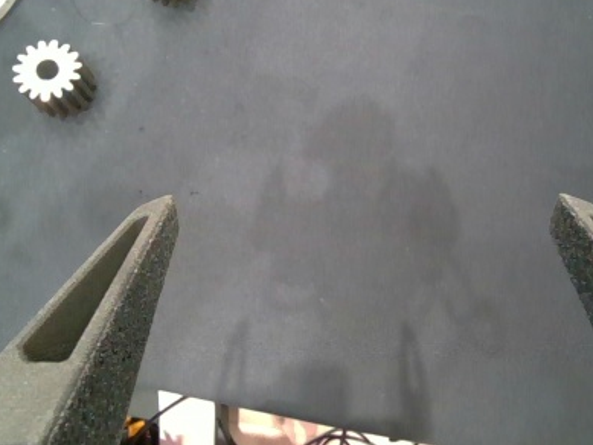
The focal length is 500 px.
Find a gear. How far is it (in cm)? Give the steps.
Location: (54, 80)
Edges: (34, 102), (77, 55)
Apparent span = sqrt((77 - 34)^2 + (102 - 55)^2) = 64 px
Actual span ≈ 4.0 cm
Distance from the camera = focal length * actual span / apparent span = 500 * 4.0 / 64 = 31.2 cm
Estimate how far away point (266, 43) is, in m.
0.348
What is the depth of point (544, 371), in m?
0.309
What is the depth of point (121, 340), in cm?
9.1
